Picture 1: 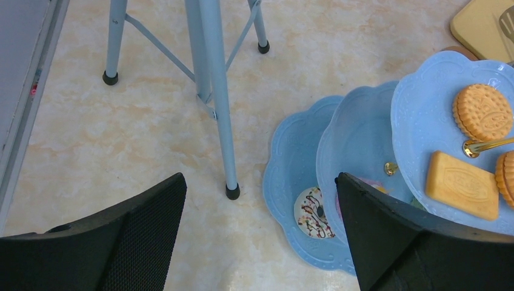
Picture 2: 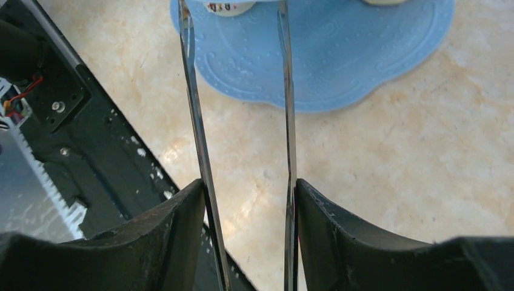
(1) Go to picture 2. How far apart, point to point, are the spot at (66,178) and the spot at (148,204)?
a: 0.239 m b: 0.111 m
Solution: b
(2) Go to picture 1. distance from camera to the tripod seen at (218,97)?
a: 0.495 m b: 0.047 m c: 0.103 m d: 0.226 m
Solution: d
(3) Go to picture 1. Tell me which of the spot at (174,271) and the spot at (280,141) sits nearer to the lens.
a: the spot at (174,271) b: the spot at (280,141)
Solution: a
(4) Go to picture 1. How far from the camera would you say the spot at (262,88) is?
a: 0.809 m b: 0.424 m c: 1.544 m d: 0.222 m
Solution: b
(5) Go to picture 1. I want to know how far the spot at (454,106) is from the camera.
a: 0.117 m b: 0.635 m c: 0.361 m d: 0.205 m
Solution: d
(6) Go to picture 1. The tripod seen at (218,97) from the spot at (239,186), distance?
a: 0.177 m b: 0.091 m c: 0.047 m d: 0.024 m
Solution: a
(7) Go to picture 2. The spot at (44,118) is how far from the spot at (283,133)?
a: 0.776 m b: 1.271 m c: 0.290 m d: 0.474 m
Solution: c
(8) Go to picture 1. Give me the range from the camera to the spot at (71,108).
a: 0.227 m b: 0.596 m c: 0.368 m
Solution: c
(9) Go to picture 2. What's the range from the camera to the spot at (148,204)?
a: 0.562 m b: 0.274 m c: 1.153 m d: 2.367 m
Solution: b
